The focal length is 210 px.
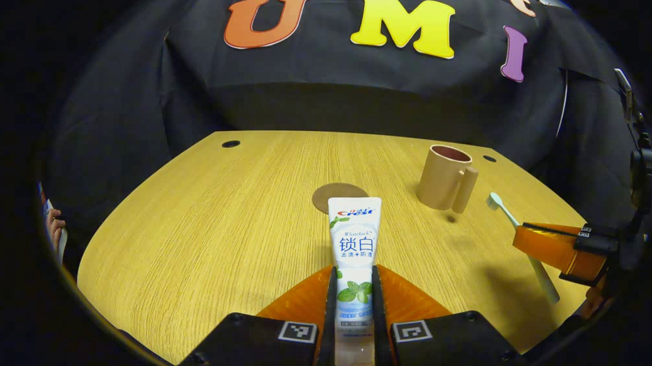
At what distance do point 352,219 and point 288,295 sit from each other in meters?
0.074

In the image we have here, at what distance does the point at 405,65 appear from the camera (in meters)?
0.500

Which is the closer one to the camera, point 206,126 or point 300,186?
point 300,186

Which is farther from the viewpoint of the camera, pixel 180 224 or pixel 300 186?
pixel 300 186

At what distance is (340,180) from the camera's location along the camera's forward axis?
36.8cm

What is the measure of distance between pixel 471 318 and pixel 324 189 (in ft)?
0.964

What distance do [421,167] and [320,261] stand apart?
33.5cm

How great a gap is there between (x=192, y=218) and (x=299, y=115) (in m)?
0.462

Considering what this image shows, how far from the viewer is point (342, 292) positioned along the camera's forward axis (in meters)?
0.117

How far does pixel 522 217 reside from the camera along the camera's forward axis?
257mm

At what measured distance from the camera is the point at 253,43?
1.515 ft

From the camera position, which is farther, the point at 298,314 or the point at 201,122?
the point at 201,122

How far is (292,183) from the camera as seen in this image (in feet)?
1.156

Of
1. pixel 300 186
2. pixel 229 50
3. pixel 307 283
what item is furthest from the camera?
pixel 229 50

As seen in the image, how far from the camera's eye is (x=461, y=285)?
16.6cm

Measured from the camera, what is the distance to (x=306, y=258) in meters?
0.214

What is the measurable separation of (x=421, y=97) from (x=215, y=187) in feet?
2.032

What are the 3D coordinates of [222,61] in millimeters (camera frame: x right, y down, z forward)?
(-336, -418, 478)

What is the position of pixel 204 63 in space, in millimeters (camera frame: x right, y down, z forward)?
(-400, -418, 463)

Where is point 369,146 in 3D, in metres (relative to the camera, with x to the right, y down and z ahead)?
(0.113, -0.111, 0.531)

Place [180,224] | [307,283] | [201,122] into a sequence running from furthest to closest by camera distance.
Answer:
[201,122] > [180,224] > [307,283]

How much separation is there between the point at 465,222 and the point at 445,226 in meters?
0.041

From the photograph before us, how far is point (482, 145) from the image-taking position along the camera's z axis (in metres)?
0.615
